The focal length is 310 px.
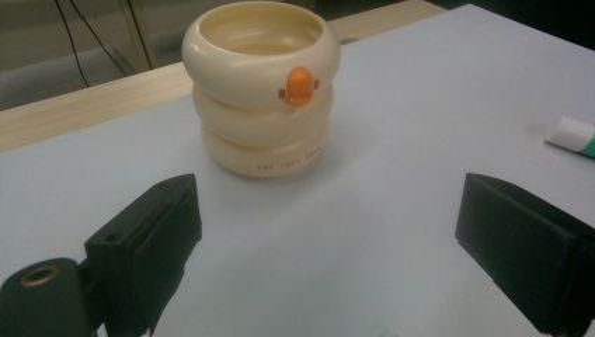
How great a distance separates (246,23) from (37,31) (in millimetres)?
1208

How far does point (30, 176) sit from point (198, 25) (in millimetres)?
172

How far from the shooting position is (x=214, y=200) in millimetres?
222

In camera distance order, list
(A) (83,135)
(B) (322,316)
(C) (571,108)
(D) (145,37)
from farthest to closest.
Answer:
(D) (145,37)
(C) (571,108)
(A) (83,135)
(B) (322,316)

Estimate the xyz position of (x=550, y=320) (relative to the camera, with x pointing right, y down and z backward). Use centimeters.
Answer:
(5.5, 3.3, -6.5)

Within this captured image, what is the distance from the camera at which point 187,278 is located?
18.3cm

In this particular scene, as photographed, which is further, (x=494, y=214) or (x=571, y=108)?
(x=571, y=108)

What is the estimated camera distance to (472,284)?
0.621 feet

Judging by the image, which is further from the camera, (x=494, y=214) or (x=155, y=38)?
(x=155, y=38)

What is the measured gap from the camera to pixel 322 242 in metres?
0.204

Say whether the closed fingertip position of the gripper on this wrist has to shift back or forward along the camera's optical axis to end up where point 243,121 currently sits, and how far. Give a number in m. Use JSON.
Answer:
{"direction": "forward", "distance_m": 0.080}

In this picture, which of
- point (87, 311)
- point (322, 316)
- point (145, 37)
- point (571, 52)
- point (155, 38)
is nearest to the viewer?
point (87, 311)

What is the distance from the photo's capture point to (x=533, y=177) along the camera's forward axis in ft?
0.834

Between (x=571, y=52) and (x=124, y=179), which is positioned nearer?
(x=124, y=179)

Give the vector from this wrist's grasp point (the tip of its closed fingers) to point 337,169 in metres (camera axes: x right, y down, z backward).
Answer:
(0.023, -0.007, -0.135)

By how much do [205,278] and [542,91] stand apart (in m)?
0.403

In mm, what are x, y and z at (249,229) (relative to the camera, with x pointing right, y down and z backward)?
(-33, 41, -207)

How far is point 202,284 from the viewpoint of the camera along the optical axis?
18.1cm

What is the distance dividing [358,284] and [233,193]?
0.354 feet

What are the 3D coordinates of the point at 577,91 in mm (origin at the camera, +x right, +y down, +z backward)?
(323, -89, -349)

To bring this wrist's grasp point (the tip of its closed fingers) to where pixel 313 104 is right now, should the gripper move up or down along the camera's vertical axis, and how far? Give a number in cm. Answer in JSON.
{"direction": "up", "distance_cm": 5.0}

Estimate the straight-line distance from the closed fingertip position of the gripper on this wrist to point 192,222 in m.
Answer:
0.048

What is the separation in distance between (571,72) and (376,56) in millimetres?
245

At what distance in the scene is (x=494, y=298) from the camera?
184 millimetres

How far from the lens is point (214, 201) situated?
221 millimetres

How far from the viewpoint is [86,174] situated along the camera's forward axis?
231 millimetres

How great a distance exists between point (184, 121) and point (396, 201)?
19.6cm
